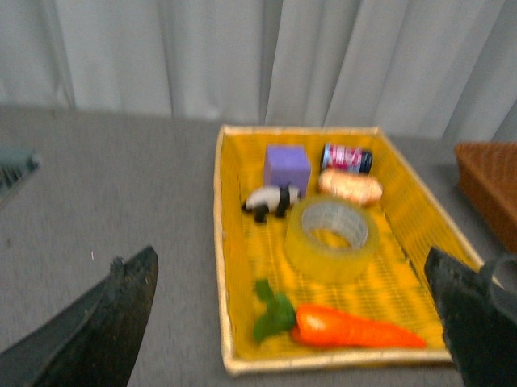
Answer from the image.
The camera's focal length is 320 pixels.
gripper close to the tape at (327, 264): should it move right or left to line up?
Right.
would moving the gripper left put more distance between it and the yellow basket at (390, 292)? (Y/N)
Y.
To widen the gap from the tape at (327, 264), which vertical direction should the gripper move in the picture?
Up.
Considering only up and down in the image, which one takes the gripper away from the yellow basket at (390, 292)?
Up.
